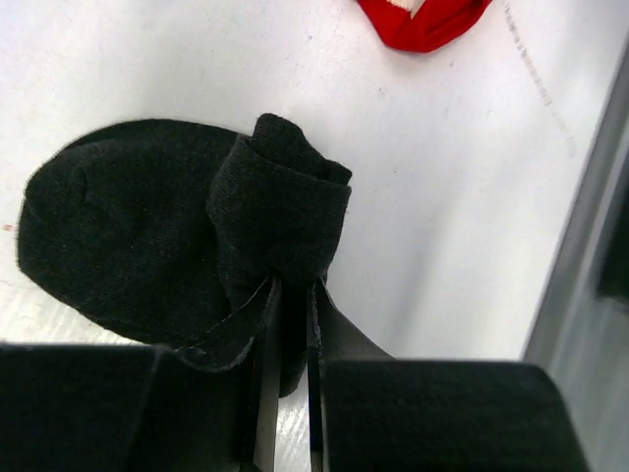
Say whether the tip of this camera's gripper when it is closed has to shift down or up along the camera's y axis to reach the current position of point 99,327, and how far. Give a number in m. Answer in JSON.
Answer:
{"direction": "down", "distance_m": 0.019}

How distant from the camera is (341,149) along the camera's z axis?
0.181m

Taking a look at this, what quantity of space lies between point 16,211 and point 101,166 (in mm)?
40

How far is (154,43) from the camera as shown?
0.169 meters

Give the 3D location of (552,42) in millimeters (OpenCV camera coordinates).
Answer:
(132, -108, 209)

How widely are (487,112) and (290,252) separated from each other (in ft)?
0.448

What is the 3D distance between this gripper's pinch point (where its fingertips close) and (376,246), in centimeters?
4.9

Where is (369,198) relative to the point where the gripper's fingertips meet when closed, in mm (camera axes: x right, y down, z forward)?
(32, -37, 32)

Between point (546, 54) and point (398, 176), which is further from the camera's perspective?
point (546, 54)

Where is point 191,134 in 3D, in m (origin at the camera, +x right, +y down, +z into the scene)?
(-0.052, -0.044, 0.163)

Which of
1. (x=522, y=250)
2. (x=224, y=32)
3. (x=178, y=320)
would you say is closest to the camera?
(x=178, y=320)

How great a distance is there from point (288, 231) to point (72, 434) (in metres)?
0.105

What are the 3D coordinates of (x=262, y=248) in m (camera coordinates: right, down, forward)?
(-0.017, 0.003, 0.133)

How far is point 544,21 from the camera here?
20.9 centimetres

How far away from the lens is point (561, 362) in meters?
0.192

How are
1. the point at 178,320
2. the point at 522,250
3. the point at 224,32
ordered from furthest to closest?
the point at 522,250 → the point at 224,32 → the point at 178,320

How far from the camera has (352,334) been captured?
8.9 centimetres

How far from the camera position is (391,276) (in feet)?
0.592

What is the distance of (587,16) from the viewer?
8.47 inches

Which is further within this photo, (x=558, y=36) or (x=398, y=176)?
(x=558, y=36)

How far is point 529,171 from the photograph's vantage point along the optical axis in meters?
0.200

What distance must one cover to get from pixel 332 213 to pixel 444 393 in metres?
0.106

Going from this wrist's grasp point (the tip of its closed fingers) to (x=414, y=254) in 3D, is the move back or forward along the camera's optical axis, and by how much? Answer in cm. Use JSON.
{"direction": "forward", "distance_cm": 3.4}

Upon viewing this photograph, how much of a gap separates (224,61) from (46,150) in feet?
0.276

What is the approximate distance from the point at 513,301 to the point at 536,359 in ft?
0.102

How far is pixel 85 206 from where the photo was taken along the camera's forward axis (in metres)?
0.149

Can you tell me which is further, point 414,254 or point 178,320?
point 414,254
